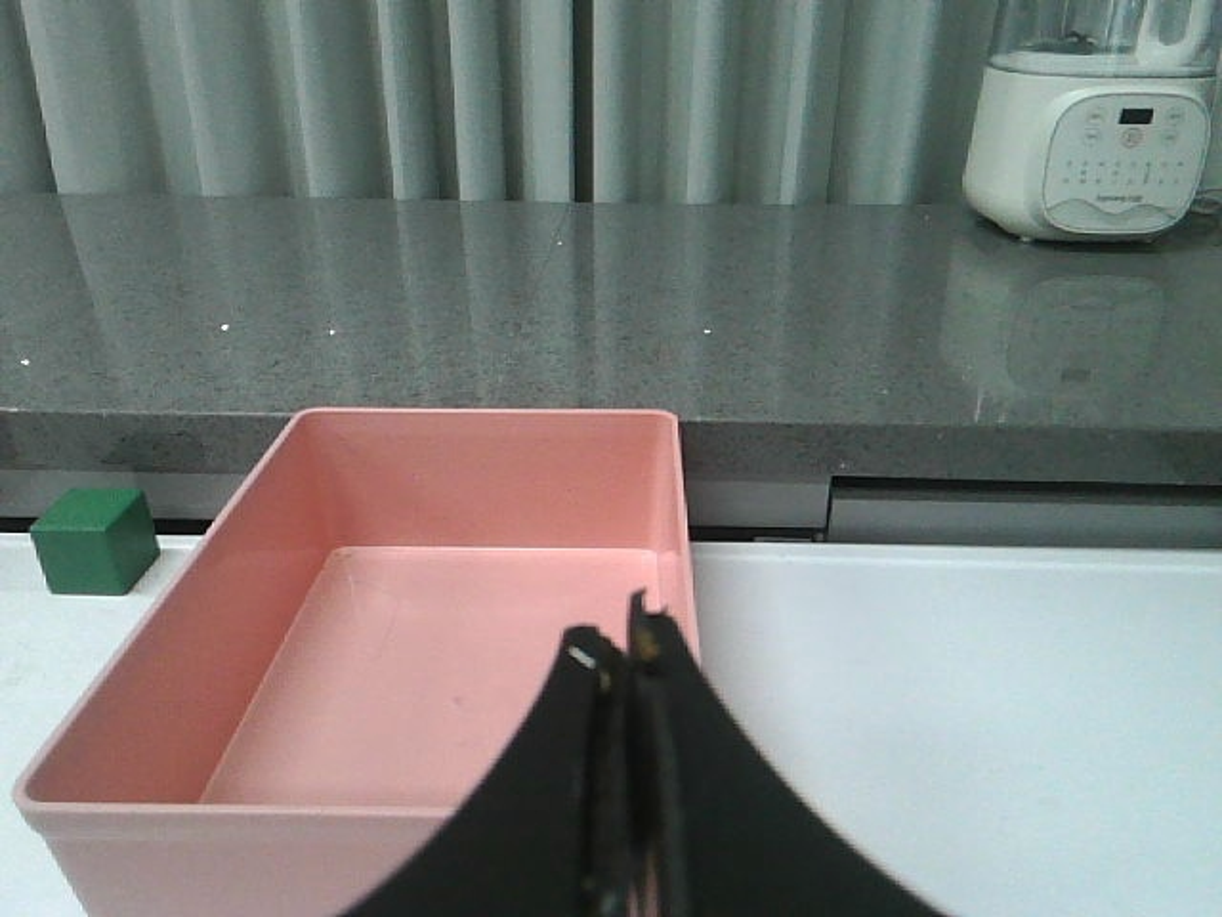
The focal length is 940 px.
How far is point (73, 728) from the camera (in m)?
0.351
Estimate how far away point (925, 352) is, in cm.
71.3
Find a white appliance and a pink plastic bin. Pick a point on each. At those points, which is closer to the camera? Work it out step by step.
White appliance: pixel (1089, 151), depth ≈ 89.7 cm
Pink plastic bin: pixel (340, 660), depth ≈ 53.0 cm
Depths: 53.0 < 89.7
Closer to the camera: pink plastic bin
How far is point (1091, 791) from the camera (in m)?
0.454
